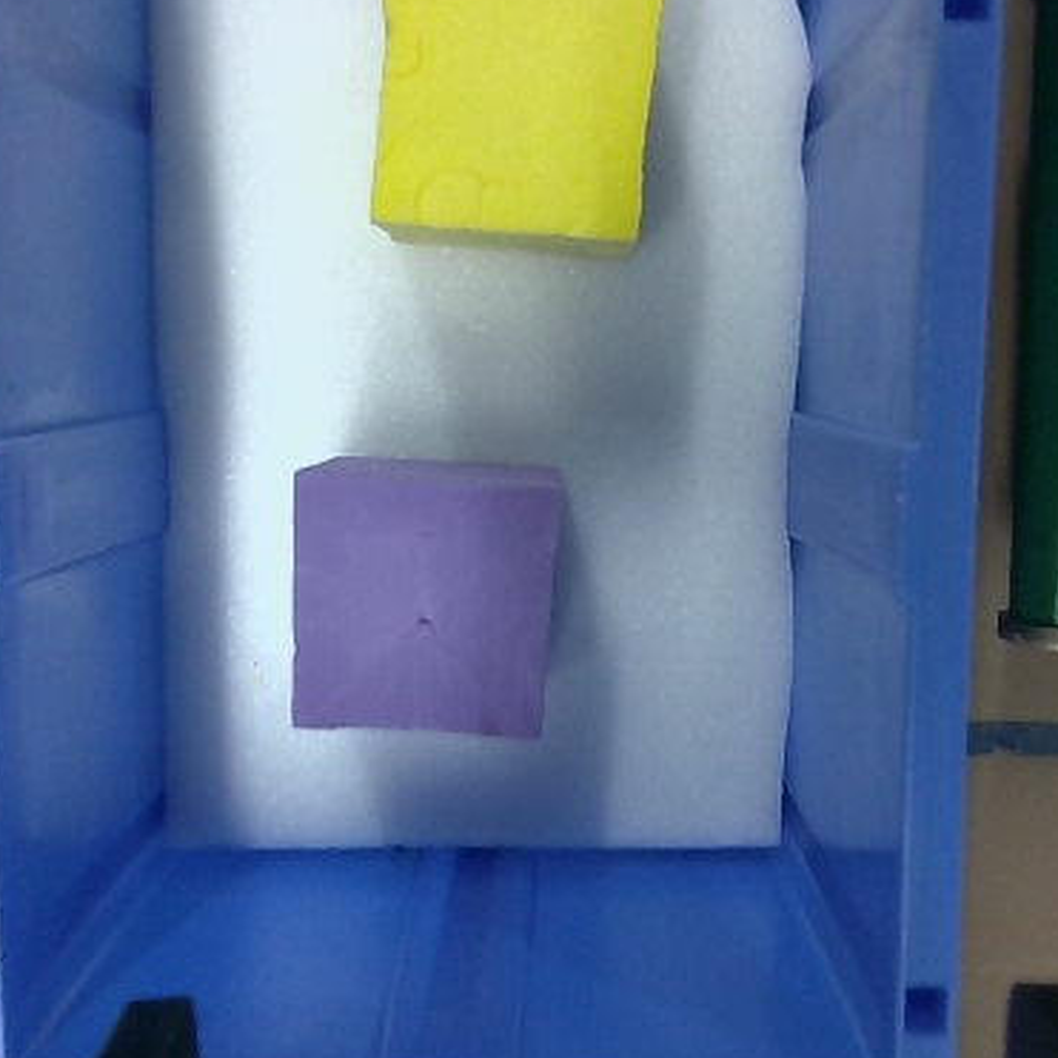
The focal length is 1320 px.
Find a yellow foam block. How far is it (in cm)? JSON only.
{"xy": [517, 92], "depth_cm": 28.1}
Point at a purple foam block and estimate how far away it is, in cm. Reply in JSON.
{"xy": [429, 591], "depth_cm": 29.5}
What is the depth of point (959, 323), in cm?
23.9
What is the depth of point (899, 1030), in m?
0.255
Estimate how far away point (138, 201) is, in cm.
33.7
